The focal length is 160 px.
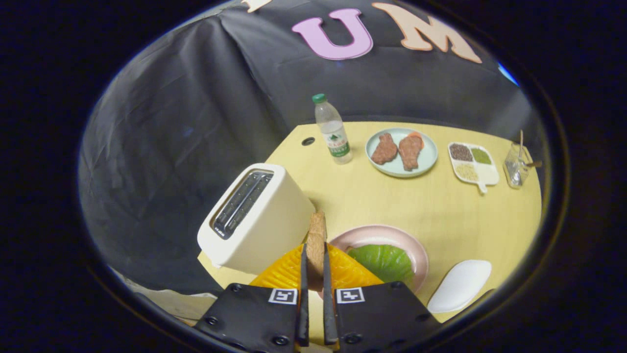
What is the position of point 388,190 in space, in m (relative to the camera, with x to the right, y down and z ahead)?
(0.165, 0.020, 0.348)

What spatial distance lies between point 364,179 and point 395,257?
236 mm

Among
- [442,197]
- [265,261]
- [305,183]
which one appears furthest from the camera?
[305,183]

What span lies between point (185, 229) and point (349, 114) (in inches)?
37.97

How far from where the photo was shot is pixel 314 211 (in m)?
0.345

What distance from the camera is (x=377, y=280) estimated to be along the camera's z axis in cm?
7.9

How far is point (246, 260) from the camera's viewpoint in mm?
200

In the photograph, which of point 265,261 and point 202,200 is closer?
point 265,261

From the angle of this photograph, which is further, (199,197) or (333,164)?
(199,197)

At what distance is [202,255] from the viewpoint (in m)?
0.381

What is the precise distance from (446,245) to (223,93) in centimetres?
97.5

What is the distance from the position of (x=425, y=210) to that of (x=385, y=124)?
1.342 feet

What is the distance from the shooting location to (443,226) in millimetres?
238

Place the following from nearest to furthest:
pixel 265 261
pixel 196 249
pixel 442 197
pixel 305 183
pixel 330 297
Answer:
pixel 330 297 < pixel 265 261 < pixel 442 197 < pixel 305 183 < pixel 196 249

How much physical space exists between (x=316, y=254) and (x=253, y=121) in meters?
0.798

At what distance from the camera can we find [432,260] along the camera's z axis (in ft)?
0.666

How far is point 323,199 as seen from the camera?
0.396 m

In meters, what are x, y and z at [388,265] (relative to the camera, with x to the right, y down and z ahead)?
(0.115, 0.155, 0.210)

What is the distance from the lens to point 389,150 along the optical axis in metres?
0.404

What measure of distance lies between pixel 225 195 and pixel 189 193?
1.508 ft

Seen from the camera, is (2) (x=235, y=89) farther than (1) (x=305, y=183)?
Yes

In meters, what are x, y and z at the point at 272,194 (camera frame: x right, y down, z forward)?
(-0.067, 0.020, 0.232)

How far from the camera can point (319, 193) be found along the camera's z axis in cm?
41.3
